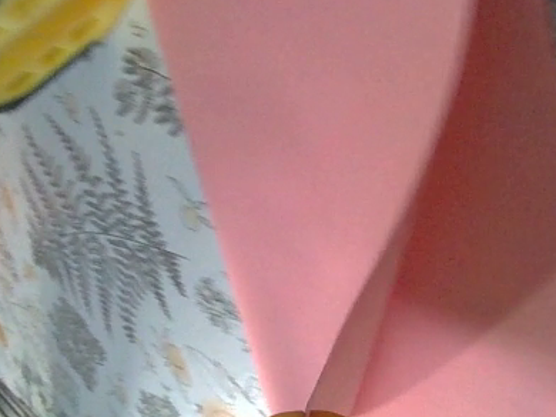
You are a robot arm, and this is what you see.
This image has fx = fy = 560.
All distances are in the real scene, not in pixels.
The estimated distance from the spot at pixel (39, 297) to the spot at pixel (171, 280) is 16.9 cm.
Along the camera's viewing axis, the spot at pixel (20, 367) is 42.7 cm out.
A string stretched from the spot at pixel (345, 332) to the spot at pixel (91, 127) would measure 12.2 cm.
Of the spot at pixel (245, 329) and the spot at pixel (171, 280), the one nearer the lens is the spot at pixel (245, 329).
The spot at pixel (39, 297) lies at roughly 32.3 cm from the camera.
